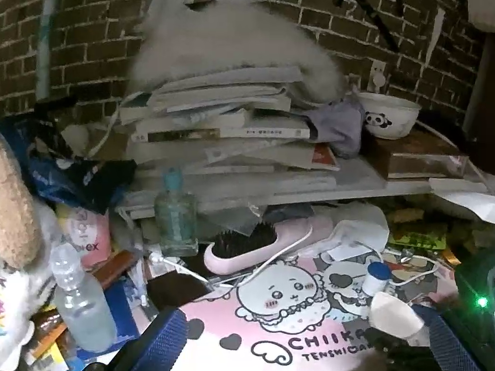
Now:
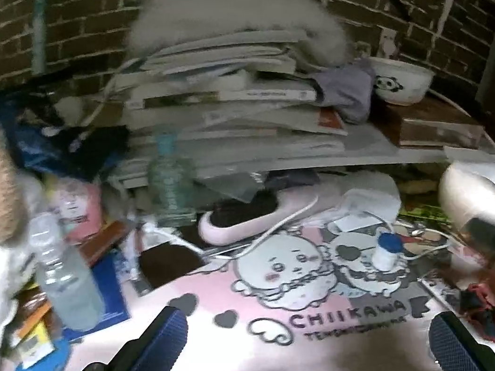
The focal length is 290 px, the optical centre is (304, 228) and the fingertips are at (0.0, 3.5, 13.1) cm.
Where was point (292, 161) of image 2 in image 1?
[288, 196]
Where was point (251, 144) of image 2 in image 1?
[250, 180]
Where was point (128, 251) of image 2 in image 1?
[137, 279]
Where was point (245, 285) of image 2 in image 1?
[247, 311]
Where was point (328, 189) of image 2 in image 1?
[321, 220]
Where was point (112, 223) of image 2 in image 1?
[120, 251]
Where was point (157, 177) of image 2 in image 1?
[164, 210]
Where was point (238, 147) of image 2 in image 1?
[238, 183]
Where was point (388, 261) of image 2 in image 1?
[378, 287]
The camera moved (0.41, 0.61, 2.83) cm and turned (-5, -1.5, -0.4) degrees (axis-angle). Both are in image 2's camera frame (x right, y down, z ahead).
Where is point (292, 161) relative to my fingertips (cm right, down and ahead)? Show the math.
Same point in image 1: (288, 196)
Lens distortion: small
Without the rotation = (288, 196) rotated by (5, 1.5, 0.4) degrees = (296, 170)
Parallax in y = 170 − 161 = 9 px, too small to triangulate
Depth by eye ≈ 34.1 cm
Right of the camera ≈ -1.5 cm
Down from the camera ≈ -8.1 cm
Offset = (right, down, depth) − fingertips = (-1.5, -8.1, 34.1) − (0.0, 3.5, 13.1) = (-1.5, -11.6, 21.0) cm
Between the fingers? no
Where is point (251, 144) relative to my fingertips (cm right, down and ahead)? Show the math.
Same point in image 1: (250, 180)
Lens distortion: small
Without the rotation = (250, 180) rotated by (5, 1.5, 0.4) degrees = (257, 153)
Parallax in y = 153 − 144 = 9 px, too small to triangulate
Depth by eye ≈ 33.0 cm
Right of the camera ≈ -6.3 cm
Down from the camera ≈ -10.0 cm
Offset = (right, down, depth) − fingertips = (-6.3, -10.0, 33.0) − (0.0, 3.5, 13.1) = (-6.3, -13.5, 19.9) cm
Between the fingers? no
